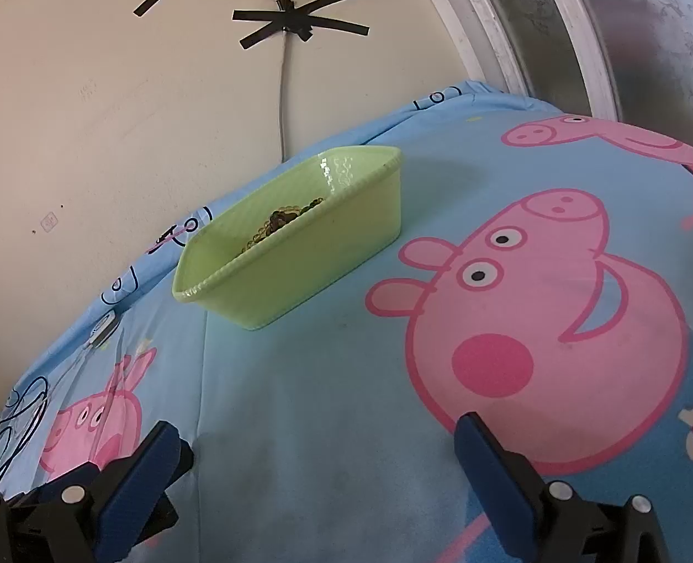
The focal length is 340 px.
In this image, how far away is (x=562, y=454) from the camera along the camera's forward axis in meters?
0.087

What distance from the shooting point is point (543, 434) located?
95mm

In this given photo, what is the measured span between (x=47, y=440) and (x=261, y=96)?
55.2 centimetres

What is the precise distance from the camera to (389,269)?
0.210 metres

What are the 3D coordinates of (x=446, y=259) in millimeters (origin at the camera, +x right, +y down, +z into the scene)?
(58, -14, 192)

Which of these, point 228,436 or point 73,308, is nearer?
point 228,436

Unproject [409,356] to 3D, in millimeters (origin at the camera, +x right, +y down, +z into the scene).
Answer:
(29, 33, 150)

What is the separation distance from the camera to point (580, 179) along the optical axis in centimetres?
19.3

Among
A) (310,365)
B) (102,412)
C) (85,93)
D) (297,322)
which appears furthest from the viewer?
(85,93)

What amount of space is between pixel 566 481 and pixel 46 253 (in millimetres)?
683

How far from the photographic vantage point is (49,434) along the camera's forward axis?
0.861ft

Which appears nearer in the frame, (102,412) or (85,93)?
(102,412)

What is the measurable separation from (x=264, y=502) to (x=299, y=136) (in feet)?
1.610

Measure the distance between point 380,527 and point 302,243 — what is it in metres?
0.149

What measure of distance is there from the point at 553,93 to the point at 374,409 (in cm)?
59.8

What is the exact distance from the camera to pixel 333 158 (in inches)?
12.38

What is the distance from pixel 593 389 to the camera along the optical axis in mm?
97

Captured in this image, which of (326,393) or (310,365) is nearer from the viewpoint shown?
(326,393)

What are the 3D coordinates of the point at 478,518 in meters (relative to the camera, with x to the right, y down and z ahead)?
(0.045, 0.073, 0.083)

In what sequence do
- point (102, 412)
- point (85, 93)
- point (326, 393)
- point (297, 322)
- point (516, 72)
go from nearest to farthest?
point (326, 393), point (297, 322), point (102, 412), point (85, 93), point (516, 72)

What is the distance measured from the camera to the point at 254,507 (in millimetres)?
116

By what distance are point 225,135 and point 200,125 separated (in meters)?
0.043

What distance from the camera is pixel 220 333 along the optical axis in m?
0.244
